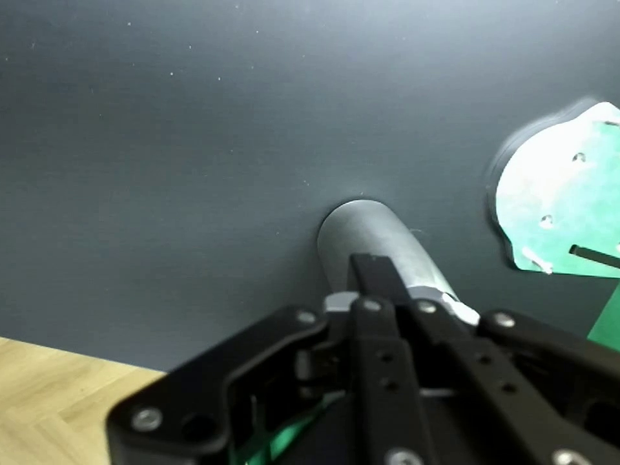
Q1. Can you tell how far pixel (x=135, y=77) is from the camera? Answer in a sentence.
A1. Pixel (x=135, y=77) lies at roughly 44.7 cm from the camera.

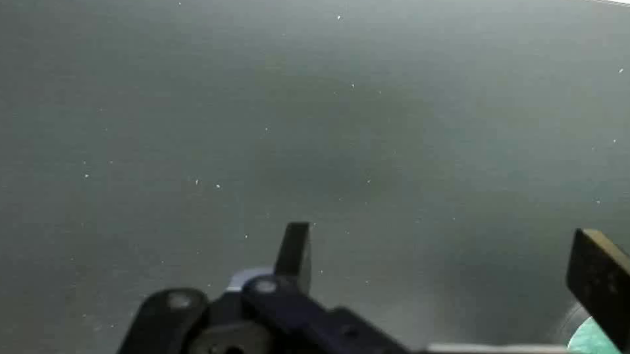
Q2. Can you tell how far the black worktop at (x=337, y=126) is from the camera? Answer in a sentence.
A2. The black worktop at (x=337, y=126) lies at roughly 44.4 cm from the camera.

